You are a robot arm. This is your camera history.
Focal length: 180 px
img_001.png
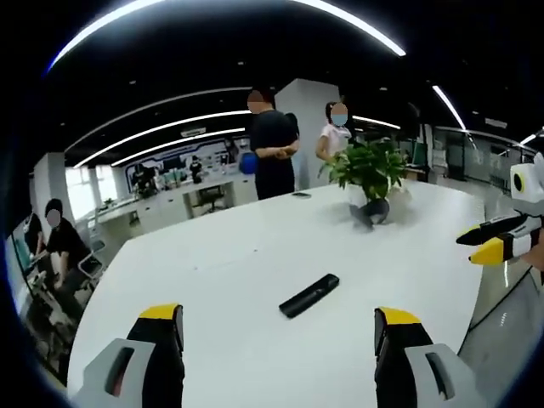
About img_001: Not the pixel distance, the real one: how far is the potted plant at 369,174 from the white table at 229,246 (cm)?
58.6
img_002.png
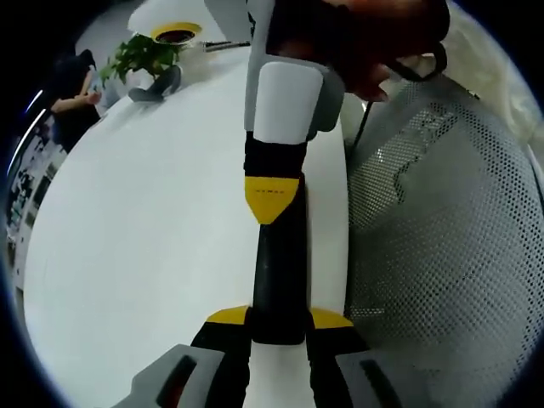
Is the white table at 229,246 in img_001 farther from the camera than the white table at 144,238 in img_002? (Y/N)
Y
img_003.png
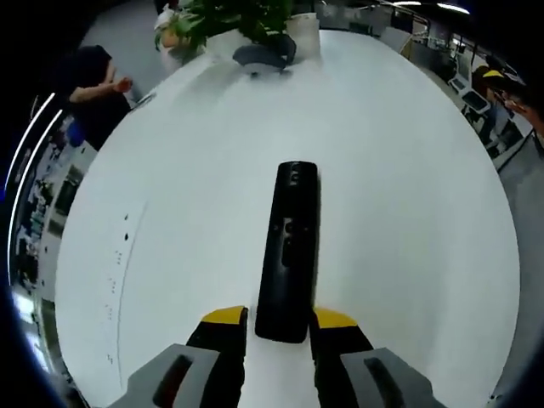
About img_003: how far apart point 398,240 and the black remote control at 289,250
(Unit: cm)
10.1
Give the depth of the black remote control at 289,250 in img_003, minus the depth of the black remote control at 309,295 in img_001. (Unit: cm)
-21.1
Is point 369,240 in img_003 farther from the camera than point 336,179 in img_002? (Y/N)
N
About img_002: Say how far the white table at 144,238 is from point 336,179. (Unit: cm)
21.6
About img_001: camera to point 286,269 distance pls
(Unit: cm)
45.8
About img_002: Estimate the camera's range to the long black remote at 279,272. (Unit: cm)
13.1
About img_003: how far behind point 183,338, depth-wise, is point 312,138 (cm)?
7.0
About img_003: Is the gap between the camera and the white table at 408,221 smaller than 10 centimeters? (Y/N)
N
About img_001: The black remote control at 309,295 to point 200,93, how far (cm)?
351.1
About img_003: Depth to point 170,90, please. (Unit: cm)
40.3
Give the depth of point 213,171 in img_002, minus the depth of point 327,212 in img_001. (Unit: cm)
-61.7
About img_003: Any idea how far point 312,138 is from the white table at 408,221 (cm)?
14.2
